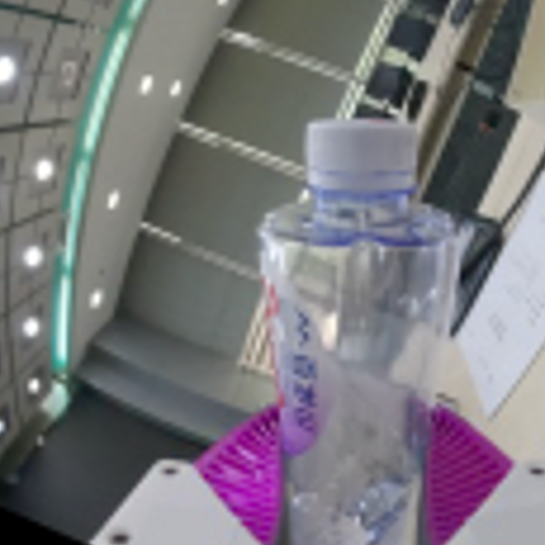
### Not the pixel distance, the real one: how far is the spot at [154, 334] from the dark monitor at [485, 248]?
approx. 5.44 metres

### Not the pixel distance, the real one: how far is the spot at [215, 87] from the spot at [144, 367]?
approx. 3.68 metres

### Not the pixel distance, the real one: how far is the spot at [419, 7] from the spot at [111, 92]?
approx. 3.95 metres

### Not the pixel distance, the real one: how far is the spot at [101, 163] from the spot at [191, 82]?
approx. 1.98 metres

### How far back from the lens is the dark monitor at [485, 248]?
approx. 0.58 metres

